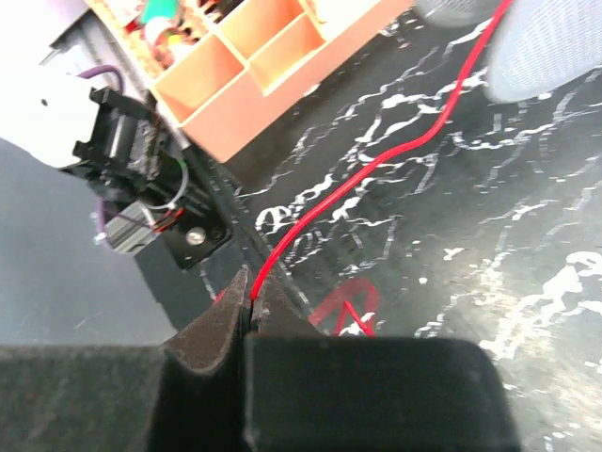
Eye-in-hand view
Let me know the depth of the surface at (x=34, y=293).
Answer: 47.8 cm.
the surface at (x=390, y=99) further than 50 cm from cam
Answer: No.
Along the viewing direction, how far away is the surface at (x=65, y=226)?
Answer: 49.0 cm.
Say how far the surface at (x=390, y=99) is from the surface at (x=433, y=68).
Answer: 5.0 cm.
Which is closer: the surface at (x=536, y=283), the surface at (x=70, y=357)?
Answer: The surface at (x=70, y=357).
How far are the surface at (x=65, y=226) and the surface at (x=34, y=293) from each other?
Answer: 8.9 cm.
